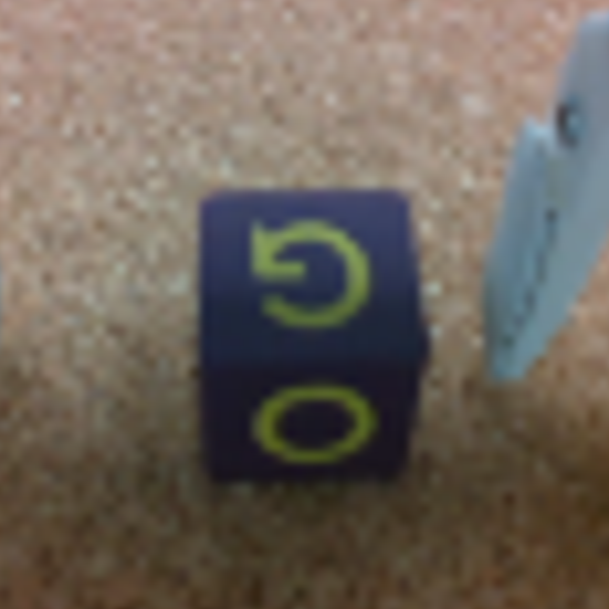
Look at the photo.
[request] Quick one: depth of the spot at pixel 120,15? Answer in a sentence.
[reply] The z-distance from the camera to the spot at pixel 120,15 is 24.7 cm.
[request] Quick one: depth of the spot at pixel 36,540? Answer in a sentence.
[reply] The z-distance from the camera to the spot at pixel 36,540 is 17.4 cm.
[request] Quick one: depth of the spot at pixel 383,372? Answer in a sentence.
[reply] The z-distance from the camera to the spot at pixel 383,372 is 15.1 cm.
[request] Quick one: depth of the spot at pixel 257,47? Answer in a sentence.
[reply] The z-distance from the camera to the spot at pixel 257,47 is 24.3 cm.
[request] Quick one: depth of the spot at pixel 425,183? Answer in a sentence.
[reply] The z-distance from the camera to the spot at pixel 425,183 is 22.1 cm.
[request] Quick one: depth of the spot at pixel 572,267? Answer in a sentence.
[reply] The z-distance from the camera to the spot at pixel 572,267 is 16.8 cm.
